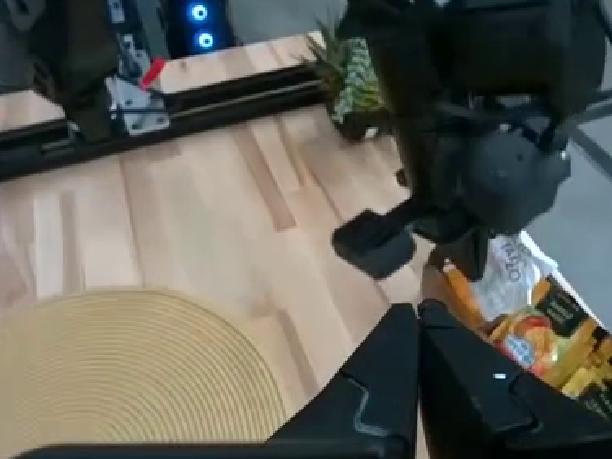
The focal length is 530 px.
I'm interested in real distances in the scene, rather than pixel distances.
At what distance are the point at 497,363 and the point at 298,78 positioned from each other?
715 millimetres

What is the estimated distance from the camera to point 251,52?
821 mm

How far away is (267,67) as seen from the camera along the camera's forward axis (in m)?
0.79

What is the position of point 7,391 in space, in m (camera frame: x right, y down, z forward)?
(-0.251, 0.138, 0.479)

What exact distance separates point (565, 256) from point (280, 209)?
1.25 m

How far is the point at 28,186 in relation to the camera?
66.0cm

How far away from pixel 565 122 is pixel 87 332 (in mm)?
443

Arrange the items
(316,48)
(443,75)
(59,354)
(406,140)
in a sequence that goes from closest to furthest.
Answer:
1. (443,75)
2. (406,140)
3. (59,354)
4. (316,48)

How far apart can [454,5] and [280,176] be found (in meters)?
0.40

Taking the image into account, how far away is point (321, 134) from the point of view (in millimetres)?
690

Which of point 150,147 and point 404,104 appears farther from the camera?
point 150,147

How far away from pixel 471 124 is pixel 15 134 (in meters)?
0.59

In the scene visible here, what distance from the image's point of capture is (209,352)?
0.49m

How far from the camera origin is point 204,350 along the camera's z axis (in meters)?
0.49

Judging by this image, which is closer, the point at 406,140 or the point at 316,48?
the point at 406,140

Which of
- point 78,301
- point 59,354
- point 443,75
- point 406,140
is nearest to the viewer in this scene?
point 443,75

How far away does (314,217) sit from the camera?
0.59m

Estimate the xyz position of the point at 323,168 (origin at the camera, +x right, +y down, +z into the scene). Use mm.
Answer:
(23, -74, 646)

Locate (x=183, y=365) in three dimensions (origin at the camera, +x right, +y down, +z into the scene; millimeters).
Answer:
(-106, 120, 482)

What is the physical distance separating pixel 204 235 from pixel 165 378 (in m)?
0.17

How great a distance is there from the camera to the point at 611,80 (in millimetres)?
2131

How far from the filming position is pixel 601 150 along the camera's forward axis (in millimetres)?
1858

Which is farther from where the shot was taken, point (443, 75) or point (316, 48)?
point (316, 48)
